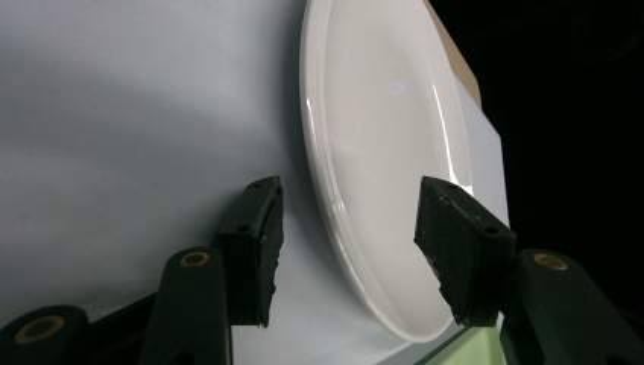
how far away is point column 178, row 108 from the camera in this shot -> 9.2 cm.
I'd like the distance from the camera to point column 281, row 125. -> 12.4 cm.
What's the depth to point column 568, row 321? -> 5.1 cm.
